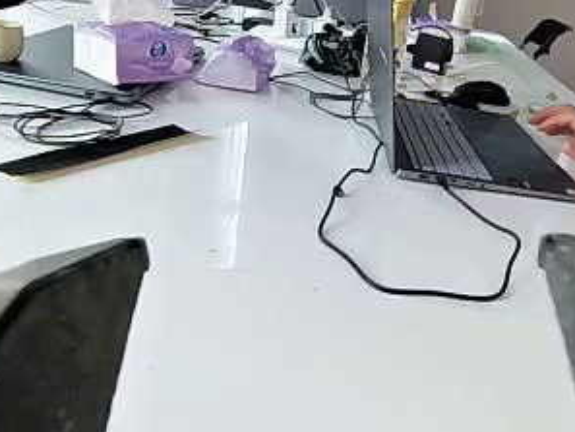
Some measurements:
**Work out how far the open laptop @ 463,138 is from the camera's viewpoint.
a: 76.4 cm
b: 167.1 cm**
a

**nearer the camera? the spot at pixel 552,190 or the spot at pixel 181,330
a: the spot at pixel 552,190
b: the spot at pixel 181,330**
b

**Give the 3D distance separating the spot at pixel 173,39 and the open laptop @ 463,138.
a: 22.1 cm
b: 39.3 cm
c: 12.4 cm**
b

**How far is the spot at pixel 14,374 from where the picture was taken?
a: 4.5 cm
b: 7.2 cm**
b

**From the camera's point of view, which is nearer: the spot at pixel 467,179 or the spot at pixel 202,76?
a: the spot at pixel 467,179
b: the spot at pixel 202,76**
a

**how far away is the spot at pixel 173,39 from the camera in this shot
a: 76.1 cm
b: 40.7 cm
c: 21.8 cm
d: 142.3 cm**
a

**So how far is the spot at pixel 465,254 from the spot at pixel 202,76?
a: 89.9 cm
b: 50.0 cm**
b

